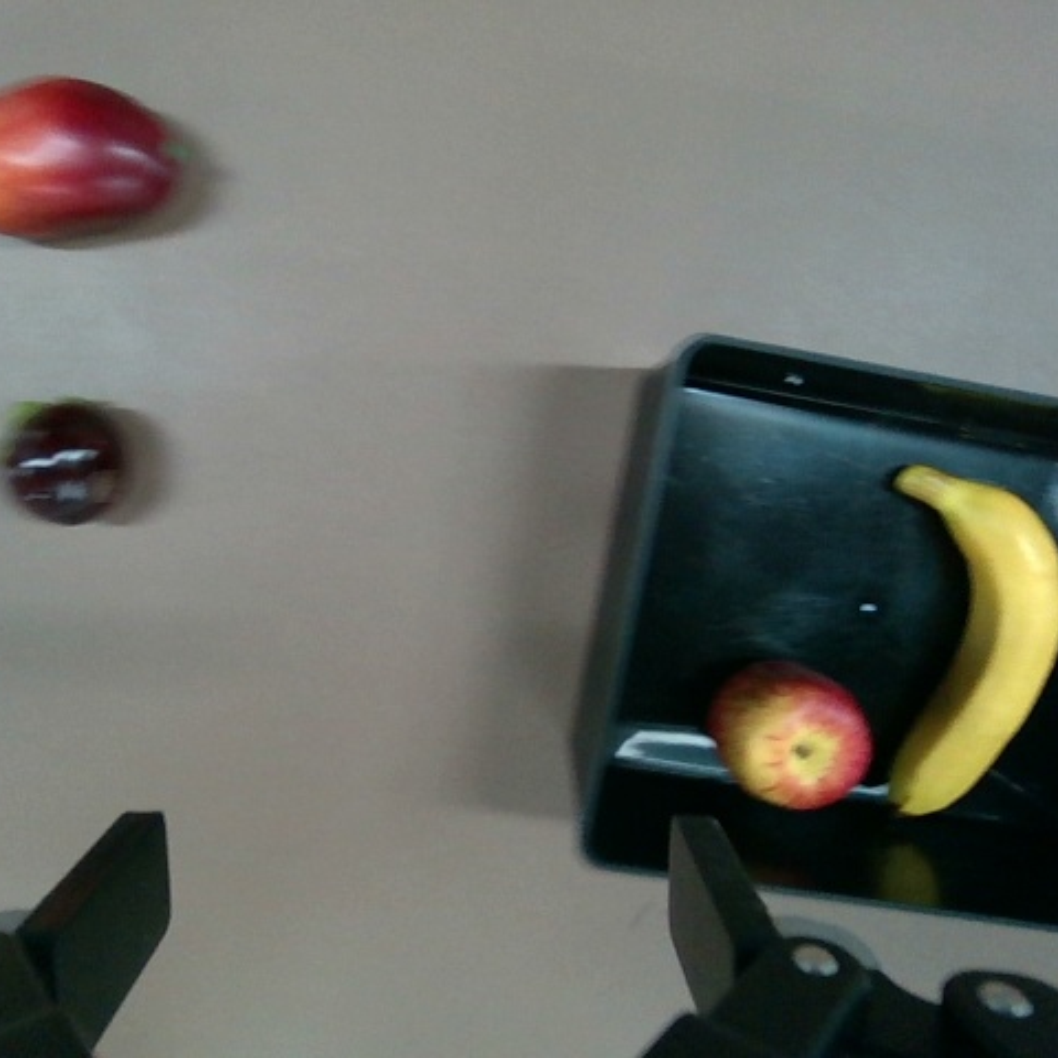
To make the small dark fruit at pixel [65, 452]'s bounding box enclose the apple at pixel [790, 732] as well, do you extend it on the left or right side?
Right.
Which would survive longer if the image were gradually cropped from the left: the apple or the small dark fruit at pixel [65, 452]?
The apple.
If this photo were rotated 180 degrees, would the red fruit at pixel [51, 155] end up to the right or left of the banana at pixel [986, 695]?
Right.
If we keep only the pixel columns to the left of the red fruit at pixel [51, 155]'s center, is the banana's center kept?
No.
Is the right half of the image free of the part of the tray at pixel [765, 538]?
No.
